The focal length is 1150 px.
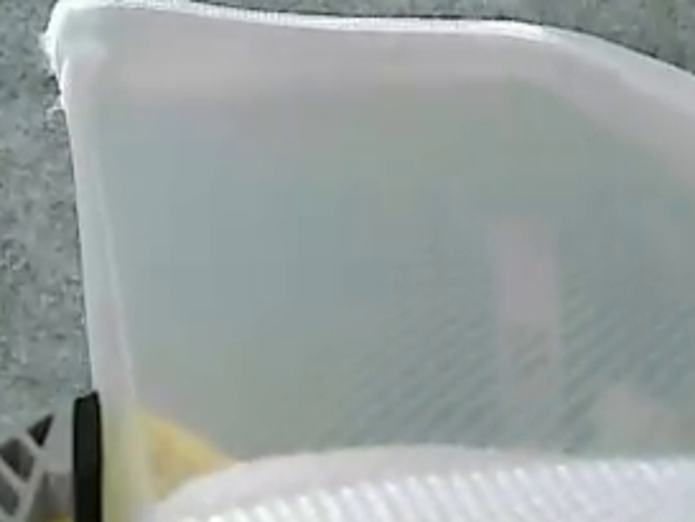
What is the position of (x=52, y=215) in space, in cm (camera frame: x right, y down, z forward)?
(-6.9, -1.1, 26.5)

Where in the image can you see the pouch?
(431, 238)

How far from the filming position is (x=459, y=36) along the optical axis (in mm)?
293

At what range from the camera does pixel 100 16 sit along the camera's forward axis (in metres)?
0.265

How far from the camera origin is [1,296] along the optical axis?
0.854 feet

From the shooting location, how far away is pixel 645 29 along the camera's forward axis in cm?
31.1

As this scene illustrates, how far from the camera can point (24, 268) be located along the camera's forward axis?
0.262 m

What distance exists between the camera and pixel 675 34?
0.313 metres

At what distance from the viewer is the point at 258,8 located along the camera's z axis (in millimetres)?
284

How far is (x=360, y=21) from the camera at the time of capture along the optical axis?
0.288 m

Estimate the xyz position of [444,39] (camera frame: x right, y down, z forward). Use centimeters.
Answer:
(2.3, -5.4, 29.1)
